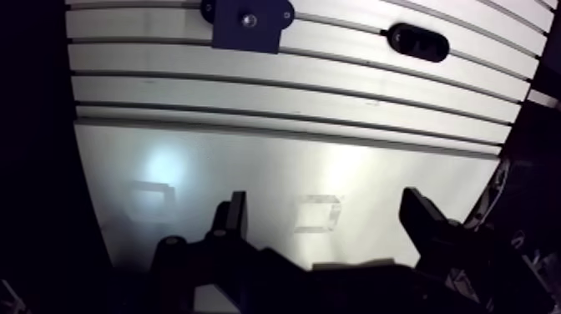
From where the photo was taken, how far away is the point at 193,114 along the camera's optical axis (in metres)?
0.458

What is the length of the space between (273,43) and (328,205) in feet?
1.085

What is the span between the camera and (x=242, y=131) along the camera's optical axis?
47.3 cm

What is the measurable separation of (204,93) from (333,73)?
0.185 metres

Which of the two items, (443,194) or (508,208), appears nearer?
(443,194)

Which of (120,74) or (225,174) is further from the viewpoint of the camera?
(225,174)

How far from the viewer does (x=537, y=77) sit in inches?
17.82

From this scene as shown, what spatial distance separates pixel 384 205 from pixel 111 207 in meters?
0.513

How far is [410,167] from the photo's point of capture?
1.744 feet

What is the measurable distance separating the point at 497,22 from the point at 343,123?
0.323m

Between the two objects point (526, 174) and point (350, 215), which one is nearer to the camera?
point (350, 215)

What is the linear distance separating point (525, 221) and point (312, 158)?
10.148ft

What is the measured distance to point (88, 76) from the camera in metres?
0.405

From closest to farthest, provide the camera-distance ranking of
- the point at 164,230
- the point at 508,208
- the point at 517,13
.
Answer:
the point at 517,13
the point at 164,230
the point at 508,208

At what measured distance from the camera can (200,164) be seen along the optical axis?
0.495 m

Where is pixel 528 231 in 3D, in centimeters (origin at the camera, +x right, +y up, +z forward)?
(269.6, -73.9, 244.2)

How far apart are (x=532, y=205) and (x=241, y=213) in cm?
323.0

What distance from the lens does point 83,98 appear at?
0.423 metres

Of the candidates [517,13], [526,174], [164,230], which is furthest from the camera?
[526,174]

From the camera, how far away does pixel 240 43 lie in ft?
1.094

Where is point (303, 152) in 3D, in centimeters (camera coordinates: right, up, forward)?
(5.5, 1.2, 50.0)

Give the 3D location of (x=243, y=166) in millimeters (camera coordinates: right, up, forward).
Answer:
(-39, -10, 505)

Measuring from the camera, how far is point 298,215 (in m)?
0.579
